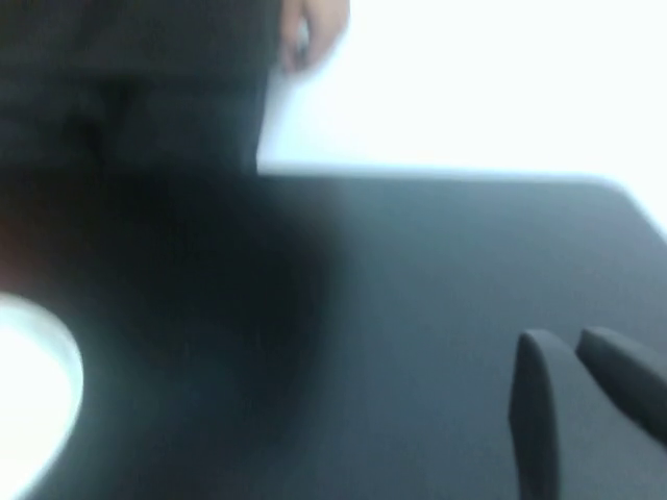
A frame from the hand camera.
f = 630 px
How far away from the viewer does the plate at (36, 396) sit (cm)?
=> 35.0
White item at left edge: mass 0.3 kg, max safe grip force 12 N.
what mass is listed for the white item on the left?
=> The white item's mass is listed as 0.3 kg.
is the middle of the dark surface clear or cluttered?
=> clear, nothing on it
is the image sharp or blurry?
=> blurry
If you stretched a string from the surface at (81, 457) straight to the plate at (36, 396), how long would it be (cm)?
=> 5.3
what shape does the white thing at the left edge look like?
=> round, partly cut off
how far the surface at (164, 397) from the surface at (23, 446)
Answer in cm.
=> 7.3
